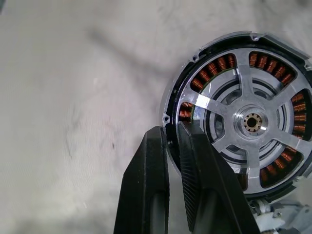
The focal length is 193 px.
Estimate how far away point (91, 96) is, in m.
0.127
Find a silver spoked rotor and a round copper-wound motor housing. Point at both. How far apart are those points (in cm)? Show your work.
Silver spoked rotor: pixel (253, 121), depth ≈ 10.0 cm
Round copper-wound motor housing: pixel (234, 117), depth ≈ 9.9 cm
Offset in the image plane ≈ 1.1 cm
Depth offset = 10.0 - 9.9 = 0.1 cm
Total distance = √(offset in the image plane² + depth offset²) = √(1.1² + 0.1²) = 1.1 cm
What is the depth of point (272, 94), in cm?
10.6
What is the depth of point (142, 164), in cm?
6.8
